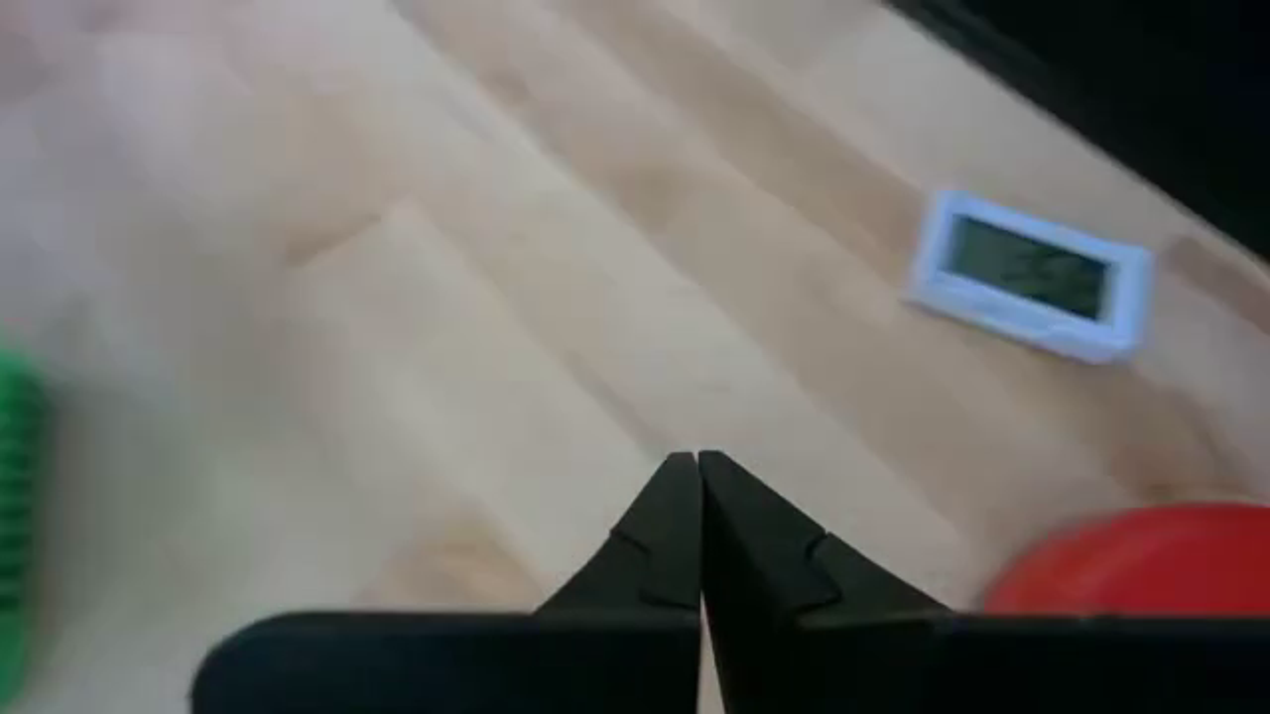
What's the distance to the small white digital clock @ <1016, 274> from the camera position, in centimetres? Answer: 18.3
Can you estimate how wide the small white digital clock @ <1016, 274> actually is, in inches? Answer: 1.4
